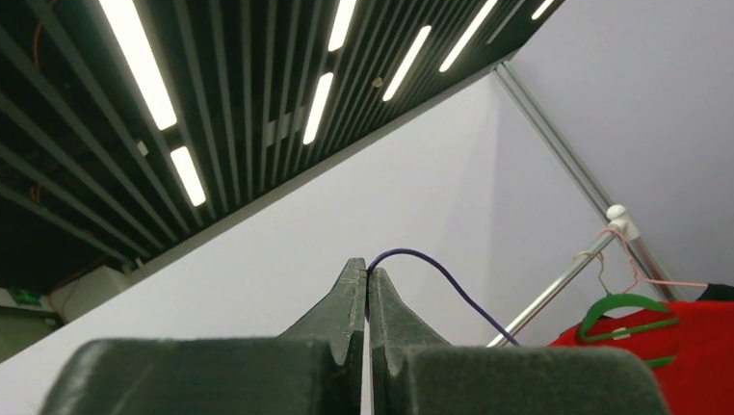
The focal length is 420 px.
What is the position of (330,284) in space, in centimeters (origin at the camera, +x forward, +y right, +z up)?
(77.2, -6.7, -14.4)

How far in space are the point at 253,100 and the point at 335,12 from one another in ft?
2.594

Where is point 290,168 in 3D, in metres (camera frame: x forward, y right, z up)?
(4.345, -0.795, 0.407)

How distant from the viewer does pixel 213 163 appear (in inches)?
127.44

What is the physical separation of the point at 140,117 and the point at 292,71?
3.295 feet

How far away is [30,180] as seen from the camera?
7.439 feet

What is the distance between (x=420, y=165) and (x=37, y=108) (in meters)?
1.896

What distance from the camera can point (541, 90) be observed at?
3.104 ft

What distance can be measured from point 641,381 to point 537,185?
3.206 feet

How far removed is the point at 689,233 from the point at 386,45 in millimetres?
2909

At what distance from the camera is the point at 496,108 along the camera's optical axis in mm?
967

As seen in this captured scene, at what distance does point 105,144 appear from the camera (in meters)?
2.328

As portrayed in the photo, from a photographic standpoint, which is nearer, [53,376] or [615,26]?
[53,376]

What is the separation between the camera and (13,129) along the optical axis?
1911 mm

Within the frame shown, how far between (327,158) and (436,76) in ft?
5.030

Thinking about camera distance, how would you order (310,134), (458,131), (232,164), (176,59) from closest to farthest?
(458,131), (176,59), (232,164), (310,134)

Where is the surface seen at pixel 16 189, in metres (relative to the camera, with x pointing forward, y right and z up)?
(2.266, -1.915, 0.100)

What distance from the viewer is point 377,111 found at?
4.480 m

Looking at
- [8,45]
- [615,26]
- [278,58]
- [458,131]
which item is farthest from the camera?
[278,58]

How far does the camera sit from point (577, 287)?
0.865 metres

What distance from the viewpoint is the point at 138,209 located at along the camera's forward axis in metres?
3.181

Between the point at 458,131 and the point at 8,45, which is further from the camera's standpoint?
the point at 8,45

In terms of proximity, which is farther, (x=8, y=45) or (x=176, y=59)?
(x=176, y=59)
